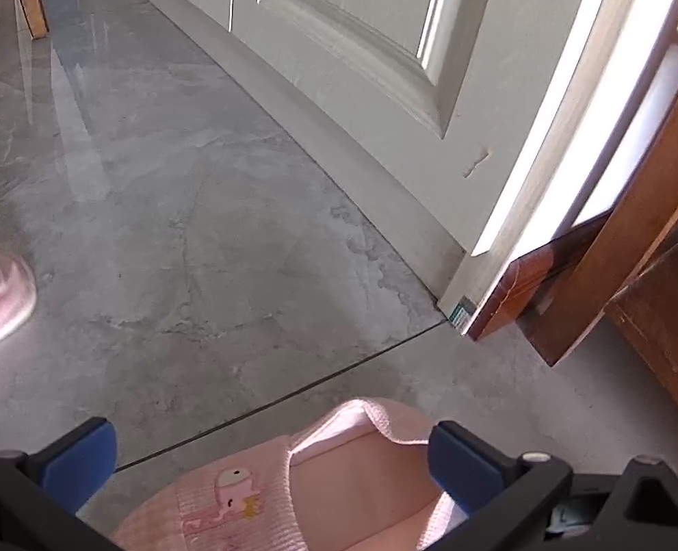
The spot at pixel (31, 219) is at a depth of 18 inches.
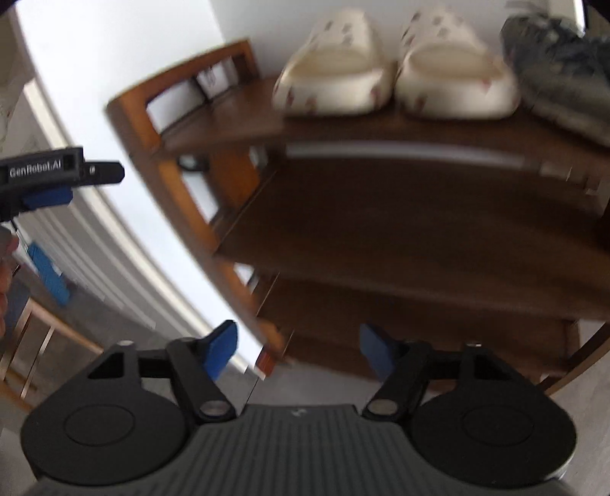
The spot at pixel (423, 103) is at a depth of 7 inches.
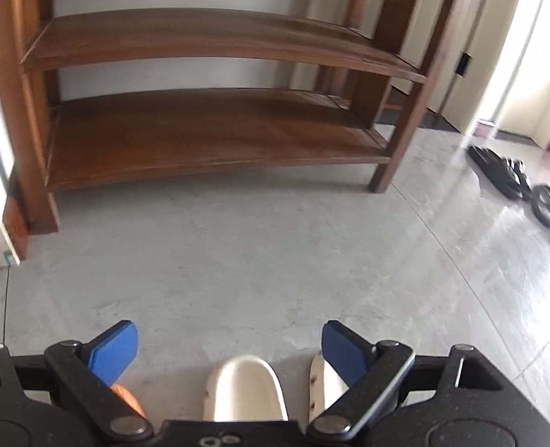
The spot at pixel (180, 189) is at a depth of 24 inches.
